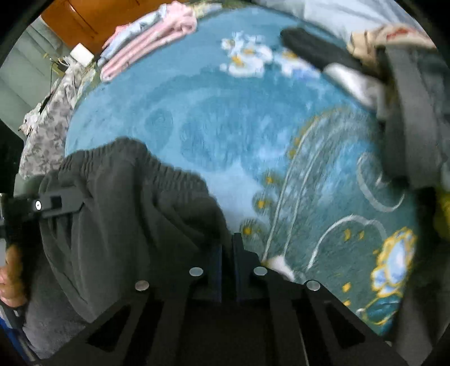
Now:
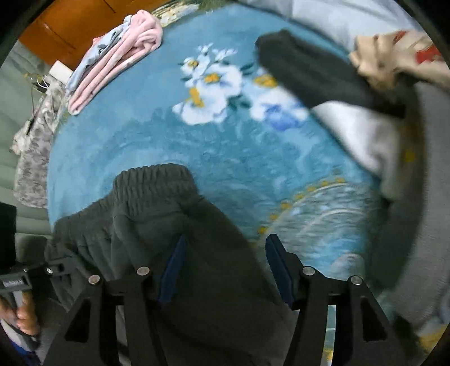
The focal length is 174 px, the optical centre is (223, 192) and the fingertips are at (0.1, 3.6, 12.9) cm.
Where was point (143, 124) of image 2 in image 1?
[192, 76]
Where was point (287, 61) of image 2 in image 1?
[302, 42]
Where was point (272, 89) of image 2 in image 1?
[295, 58]
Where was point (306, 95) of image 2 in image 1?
[317, 62]
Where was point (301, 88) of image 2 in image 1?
[314, 57]
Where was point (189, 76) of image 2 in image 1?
[229, 49]
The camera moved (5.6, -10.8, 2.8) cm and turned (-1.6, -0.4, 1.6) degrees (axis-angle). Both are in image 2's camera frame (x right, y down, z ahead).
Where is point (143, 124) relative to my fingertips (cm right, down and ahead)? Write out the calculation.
Match in image 1: (192, 76)
Lens distortion: too large to triangulate
Depth: about 21.1 cm
Right of the camera: about -11.3 cm
Down from the camera: about -9.7 cm
Offset = (right, down, depth) - fingertips = (-11.3, -9.7, 21.1) - (0.1, 3.6, 12.9) = (-11.4, -13.3, 8.2) cm
If I closed now, would that point be between the fingertips? no
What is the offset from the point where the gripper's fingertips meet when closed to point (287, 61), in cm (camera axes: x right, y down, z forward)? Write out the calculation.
Match in image 1: (302, 42)
Lens distortion: too large to triangulate
Depth: about 14.8 cm
Right of the camera: about 7.4 cm
Down from the camera: about -15.3 cm
Offset = (right, down, depth) - fingertips = (7.4, -15.3, 14.8) - (0.1, 3.6, 12.9) = (7.3, -18.9, 1.9) cm
If I closed now, would that point be between the fingertips? no
